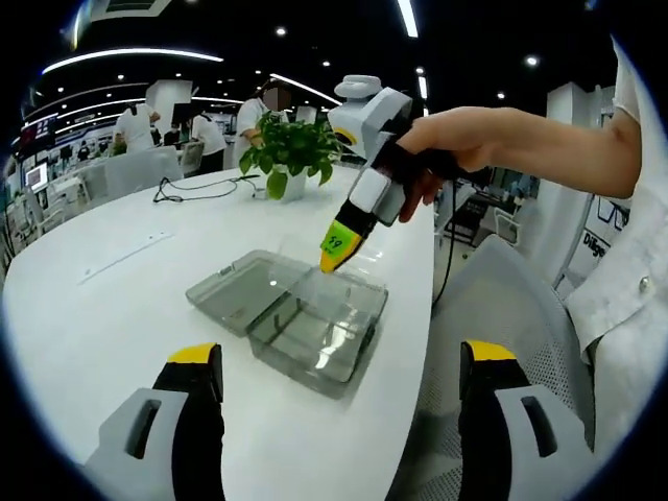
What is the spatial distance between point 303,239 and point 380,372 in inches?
13.54

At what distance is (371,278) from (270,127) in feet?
1.953

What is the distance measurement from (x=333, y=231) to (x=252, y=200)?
0.608 m

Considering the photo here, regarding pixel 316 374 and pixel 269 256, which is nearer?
pixel 316 374

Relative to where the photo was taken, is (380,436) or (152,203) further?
(152,203)

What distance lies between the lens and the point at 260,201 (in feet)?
2.271

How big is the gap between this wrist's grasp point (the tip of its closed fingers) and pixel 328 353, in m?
0.144

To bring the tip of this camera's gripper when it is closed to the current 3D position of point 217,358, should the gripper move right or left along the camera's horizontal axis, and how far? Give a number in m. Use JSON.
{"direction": "left", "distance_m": 0.061}

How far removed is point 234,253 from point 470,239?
3112mm

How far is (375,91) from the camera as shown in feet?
0.551

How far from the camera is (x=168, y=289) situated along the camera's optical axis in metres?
0.269

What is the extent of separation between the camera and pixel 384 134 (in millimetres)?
162

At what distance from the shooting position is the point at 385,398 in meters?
0.196

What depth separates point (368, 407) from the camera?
185 mm

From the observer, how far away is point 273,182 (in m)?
0.646

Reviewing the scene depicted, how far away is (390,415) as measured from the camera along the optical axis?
0.577 ft

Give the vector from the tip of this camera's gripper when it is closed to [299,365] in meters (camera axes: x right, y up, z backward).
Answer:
(-0.040, -0.048, -0.064)

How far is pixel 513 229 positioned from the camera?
188.1cm

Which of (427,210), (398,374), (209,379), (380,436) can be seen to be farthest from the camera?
(427,210)

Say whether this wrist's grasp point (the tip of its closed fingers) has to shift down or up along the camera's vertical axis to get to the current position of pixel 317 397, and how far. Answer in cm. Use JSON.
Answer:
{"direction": "down", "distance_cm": 9.4}

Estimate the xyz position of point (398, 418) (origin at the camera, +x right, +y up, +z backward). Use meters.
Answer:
(0.062, -0.176, -0.174)

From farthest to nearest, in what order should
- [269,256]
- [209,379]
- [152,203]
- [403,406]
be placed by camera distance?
[152,203] > [269,256] > [403,406] > [209,379]

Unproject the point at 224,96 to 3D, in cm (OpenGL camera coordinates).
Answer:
(-289.0, 386.8, -401.5)

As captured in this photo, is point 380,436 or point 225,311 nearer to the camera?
point 380,436

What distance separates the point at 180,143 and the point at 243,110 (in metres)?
2.160

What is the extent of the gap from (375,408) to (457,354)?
0.487 ft

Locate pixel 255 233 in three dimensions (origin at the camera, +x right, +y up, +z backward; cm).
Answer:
(-19.7, 3.8, -49.0)
